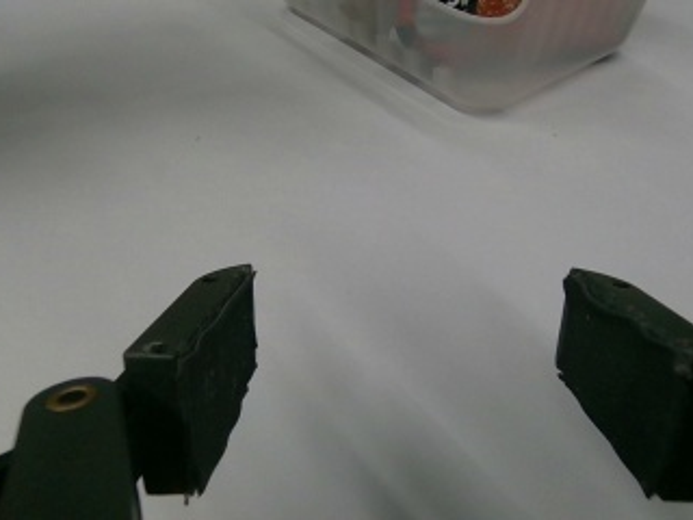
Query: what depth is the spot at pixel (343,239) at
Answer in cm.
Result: 19.2
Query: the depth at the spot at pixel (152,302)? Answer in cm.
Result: 17.8
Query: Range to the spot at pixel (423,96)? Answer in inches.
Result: 10.2
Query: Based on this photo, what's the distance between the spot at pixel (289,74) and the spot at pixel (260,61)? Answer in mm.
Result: 28
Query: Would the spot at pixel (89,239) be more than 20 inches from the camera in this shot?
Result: Nope
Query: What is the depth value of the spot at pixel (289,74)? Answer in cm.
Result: 28.6
